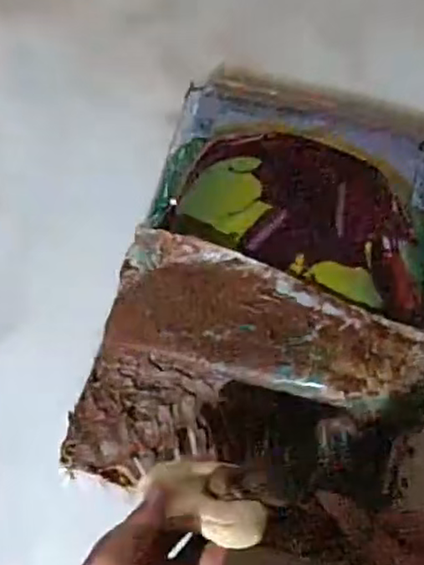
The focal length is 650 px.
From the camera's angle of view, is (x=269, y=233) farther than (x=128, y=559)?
Yes

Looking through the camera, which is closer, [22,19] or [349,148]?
[349,148]

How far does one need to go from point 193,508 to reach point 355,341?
180mm

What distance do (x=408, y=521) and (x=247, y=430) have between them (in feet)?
0.480

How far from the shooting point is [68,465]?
0.507m

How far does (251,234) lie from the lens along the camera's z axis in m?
0.535

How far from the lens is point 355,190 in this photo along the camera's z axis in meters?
0.539

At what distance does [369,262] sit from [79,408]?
0.261 metres

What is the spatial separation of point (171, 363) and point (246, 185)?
0.525ft

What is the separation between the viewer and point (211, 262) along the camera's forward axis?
519 millimetres

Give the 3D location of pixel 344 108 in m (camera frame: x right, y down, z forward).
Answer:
(0.116, -0.147, 0.583)

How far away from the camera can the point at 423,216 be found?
53.3cm

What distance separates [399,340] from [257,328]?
0.107 m

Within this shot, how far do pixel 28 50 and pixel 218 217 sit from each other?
28.3 cm

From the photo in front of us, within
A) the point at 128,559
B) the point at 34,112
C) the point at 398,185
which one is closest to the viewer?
the point at 128,559

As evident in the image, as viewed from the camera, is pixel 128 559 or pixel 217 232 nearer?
pixel 128 559

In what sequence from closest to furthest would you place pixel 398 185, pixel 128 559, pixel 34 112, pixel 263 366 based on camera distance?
pixel 128 559, pixel 263 366, pixel 398 185, pixel 34 112

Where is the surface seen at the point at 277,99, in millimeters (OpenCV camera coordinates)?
(59, -157, 598)

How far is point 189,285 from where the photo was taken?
1.687ft

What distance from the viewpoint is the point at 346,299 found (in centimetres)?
50.0

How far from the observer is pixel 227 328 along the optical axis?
0.503m

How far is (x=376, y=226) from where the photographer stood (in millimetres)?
528

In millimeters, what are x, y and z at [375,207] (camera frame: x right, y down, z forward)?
(133, -59, 533)
